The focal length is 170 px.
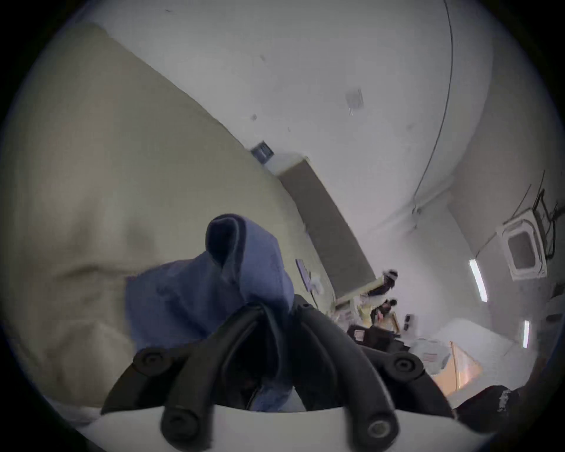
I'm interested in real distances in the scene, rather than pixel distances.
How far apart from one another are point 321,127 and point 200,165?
1.149 metres

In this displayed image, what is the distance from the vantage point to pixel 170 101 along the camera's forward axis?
446 mm

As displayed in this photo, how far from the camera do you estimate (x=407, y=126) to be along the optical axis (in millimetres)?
1435

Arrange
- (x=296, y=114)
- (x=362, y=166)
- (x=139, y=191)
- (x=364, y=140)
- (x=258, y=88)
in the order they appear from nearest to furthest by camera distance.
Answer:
1. (x=139, y=191)
2. (x=258, y=88)
3. (x=296, y=114)
4. (x=364, y=140)
5. (x=362, y=166)

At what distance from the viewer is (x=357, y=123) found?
50.21 inches

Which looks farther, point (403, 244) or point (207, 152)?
point (403, 244)

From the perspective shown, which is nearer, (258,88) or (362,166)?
(258,88)

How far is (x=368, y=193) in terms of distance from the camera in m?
2.540

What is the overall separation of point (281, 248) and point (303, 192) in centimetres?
67.0

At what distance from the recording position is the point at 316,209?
46.59 inches

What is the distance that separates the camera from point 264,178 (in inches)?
46.60

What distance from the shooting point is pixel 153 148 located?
0.299 m

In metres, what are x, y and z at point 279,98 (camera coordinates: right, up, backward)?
(-0.021, 0.866, -0.914)

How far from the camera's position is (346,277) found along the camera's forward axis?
37.30 inches

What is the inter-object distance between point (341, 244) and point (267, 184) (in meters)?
0.647

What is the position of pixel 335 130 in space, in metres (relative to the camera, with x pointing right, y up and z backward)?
(0.468, 0.867, -1.292)

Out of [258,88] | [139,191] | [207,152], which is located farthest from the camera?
[258,88]

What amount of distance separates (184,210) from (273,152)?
1.148m

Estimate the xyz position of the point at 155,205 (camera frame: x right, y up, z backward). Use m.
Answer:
(-0.245, 0.040, -0.260)

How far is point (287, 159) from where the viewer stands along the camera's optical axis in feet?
4.695

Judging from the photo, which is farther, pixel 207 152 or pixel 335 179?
pixel 335 179

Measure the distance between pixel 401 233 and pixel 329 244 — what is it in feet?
15.837

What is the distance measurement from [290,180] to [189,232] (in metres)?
1.157
